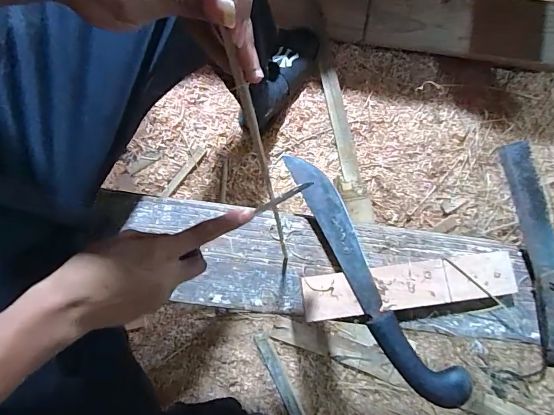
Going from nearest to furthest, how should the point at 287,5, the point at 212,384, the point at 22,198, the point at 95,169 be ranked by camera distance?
1. the point at 22,198
2. the point at 95,169
3. the point at 287,5
4. the point at 212,384

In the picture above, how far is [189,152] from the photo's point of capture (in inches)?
36.83

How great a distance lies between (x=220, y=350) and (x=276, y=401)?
19.0 cm

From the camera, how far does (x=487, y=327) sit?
1.589ft

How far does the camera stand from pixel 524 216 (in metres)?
0.48

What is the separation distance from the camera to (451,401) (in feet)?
1.43

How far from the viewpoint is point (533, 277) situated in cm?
48.7

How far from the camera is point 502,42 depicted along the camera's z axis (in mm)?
904

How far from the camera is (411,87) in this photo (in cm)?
93.9

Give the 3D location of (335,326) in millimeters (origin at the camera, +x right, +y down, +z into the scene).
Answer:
(154, 312, 983)

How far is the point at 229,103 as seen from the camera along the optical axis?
3.001 feet

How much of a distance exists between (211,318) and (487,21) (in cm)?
101.7

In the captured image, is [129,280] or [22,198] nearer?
[129,280]

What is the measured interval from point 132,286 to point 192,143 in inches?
25.51

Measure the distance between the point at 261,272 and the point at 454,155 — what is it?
67.8 cm

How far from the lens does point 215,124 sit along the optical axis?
926mm

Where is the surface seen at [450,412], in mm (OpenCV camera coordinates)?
(443, 523, 941)

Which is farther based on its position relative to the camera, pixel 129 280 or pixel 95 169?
pixel 95 169

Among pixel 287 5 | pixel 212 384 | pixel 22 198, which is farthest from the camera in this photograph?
pixel 212 384

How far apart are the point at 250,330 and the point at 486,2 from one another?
100.1 cm

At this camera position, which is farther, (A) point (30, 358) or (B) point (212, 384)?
(B) point (212, 384)

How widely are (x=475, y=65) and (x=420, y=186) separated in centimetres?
39.6

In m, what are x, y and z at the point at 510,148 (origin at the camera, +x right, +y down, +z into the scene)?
(0.316, -0.081, 0.497)
